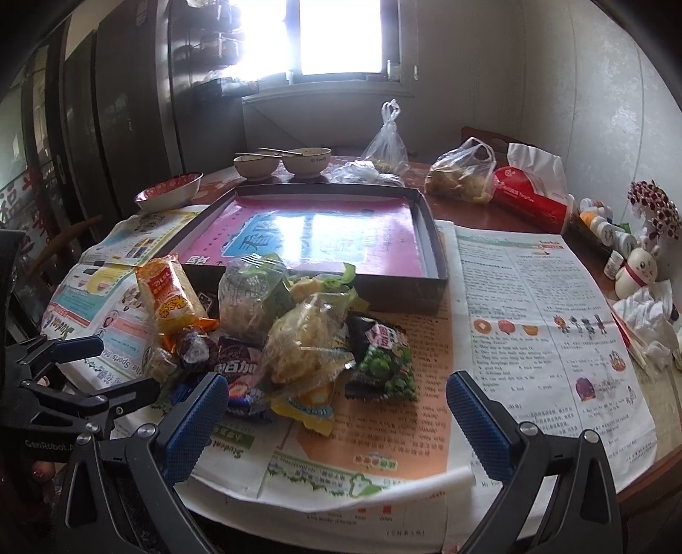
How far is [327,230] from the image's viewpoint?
1.044 ft

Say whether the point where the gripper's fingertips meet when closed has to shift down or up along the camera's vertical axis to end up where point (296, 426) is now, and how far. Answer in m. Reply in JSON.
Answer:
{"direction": "down", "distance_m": 0.045}

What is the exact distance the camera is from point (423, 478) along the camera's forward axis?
0.122 m

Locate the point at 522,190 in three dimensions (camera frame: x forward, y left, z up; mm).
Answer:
(378, -353, 207)

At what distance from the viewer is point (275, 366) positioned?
0.463 feet

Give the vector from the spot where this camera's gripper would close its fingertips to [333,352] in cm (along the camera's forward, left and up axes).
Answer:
(0.4, 0.3, 0.8)

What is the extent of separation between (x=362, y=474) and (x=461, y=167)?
0.511 meters

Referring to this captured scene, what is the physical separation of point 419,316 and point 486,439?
6.22 inches

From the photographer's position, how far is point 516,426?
2.47 inches

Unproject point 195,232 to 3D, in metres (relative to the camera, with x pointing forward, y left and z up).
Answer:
(0.309, 0.193, 0.089)

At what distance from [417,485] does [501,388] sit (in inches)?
4.27

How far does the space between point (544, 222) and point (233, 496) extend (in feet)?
1.861

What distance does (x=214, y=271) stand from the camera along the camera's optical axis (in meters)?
0.221

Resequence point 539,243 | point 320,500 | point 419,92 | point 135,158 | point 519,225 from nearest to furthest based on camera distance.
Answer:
point 320,500, point 539,243, point 519,225, point 135,158, point 419,92

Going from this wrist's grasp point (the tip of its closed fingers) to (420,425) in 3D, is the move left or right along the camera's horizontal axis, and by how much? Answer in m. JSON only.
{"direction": "right", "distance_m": 0.052}

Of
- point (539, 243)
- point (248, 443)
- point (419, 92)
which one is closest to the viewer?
point (248, 443)

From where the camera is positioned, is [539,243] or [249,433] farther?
[539,243]

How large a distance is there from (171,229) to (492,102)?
150.5cm

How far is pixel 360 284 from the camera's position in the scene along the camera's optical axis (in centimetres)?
20.8

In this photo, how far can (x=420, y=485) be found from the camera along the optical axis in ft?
0.331

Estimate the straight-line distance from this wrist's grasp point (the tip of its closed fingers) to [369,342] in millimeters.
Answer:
51

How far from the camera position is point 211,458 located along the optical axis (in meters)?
0.129

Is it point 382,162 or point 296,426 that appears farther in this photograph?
point 382,162

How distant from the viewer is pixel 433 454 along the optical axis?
13.4 cm

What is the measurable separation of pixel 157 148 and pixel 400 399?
1106 mm

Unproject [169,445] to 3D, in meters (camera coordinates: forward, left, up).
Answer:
(0.057, 0.051, -0.044)

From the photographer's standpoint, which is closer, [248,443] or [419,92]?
[248,443]
